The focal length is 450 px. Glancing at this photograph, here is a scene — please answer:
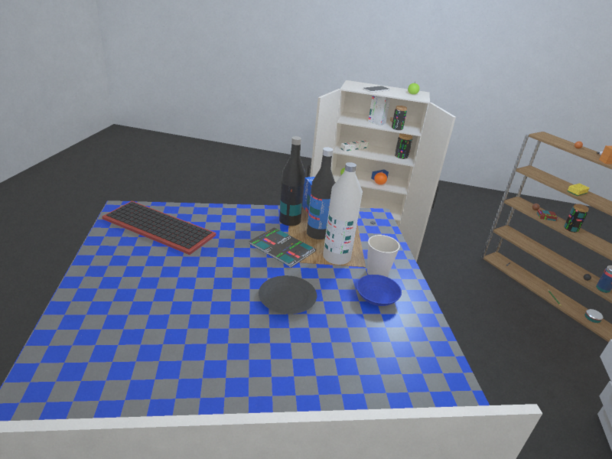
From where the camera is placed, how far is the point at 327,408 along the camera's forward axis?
926mm

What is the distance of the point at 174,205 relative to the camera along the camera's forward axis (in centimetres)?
157.2

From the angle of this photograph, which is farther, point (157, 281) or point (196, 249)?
point (196, 249)

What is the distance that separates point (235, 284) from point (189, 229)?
0.983 feet

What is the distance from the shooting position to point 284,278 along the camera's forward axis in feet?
4.135

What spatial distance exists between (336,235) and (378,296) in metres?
0.212

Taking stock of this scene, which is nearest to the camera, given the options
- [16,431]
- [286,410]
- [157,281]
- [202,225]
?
[16,431]

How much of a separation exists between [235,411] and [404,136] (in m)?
2.185

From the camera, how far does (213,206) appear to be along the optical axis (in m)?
1.592

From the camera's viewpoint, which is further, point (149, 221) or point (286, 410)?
point (149, 221)

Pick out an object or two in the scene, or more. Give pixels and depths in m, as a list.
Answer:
- bottle (320, 197): 1.384 m
- cup (379, 258): 1.266 m
- plate (288, 294): 1.214 m
- bowl (379, 290): 1.265 m

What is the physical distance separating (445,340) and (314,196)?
1.872 ft

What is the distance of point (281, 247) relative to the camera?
139.1 centimetres

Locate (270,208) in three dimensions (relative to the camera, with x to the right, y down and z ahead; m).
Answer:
(-0.129, -0.076, 1.614)

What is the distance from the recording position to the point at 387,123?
2.743 meters

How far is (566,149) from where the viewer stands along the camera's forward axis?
2.370 meters

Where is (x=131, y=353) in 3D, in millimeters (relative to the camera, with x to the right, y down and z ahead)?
(-393, 280, 1002)

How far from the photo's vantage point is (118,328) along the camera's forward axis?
1.062 meters
